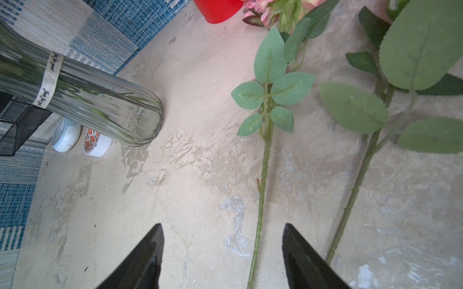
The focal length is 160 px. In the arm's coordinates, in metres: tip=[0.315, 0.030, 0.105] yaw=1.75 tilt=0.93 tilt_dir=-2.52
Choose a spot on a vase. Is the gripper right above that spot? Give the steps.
Vase: pixel (105, 102)
Spot straight below the gripper: (273, 223)
Error right in the picture ≈ -0.217 m
Error up in the picture ≈ 0.150 m
Picture right, in the arm's axes = (cos(yaw), sin(yaw)) = (cos(1.75), sin(1.75)) = (-0.178, 0.984)
Picture up, in the arm's axes = (-sin(yaw), cos(yaw)) = (-0.984, -0.178)
Move = error right × picture right + error up × picture up = -0.217 × (-0.178, 0.984) + 0.150 × (-0.984, -0.178) = (-0.109, -0.240) m
New position = tip + move = (0.315, 0.030) + (-0.109, -0.240) = (0.206, -0.210) m
Distance to move = √((-0.109)² + (-0.240)²) = 0.264 m
Lined up (within 0.02 m)? 0.264 ≥ 0.02, so no
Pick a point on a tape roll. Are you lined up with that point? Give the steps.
Tape roll: pixel (97, 142)
Spot straight below the gripper: (273, 223)
Error right in the picture ≈ -0.391 m
Error up in the picture ≈ 0.141 m
Picture right, in the arm's axes = (cos(yaw), sin(yaw)) = (cos(1.75), sin(1.75)) = (-0.178, 0.984)
Picture up, in the arm's axes = (-sin(yaw), cos(yaw)) = (-0.984, -0.178)
Move = error right × picture right + error up × picture up = -0.391 × (-0.178, 0.984) + 0.141 × (-0.984, -0.178) = (-0.069, -0.410) m
New position = tip + move = (0.315, 0.030) + (-0.069, -0.410) = (0.246, -0.380) m
Distance to move = √((-0.069)² + (-0.410)²) = 0.416 m
Lined up (within 0.02 m)? 0.416 ≥ 0.02, so no
